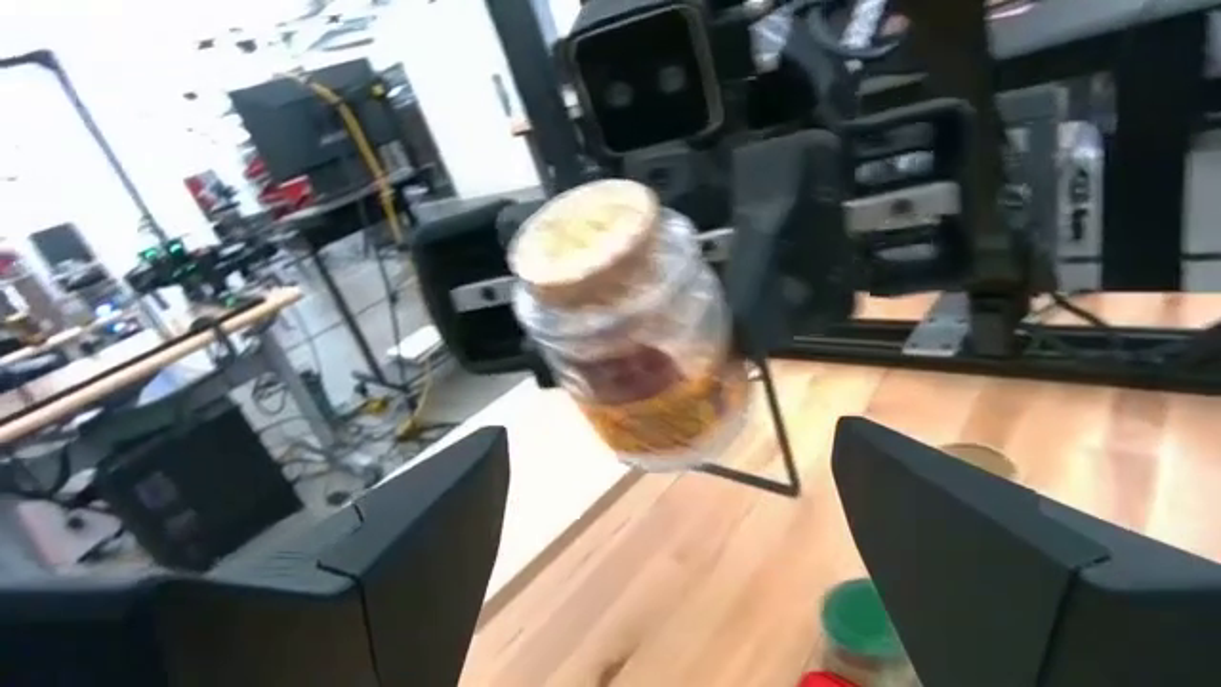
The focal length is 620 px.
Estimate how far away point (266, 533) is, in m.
2.374
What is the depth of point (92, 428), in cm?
210.3
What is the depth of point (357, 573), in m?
0.061
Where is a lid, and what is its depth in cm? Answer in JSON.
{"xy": [582, 241], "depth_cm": 10.8}
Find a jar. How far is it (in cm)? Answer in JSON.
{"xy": [620, 308], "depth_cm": 10.5}
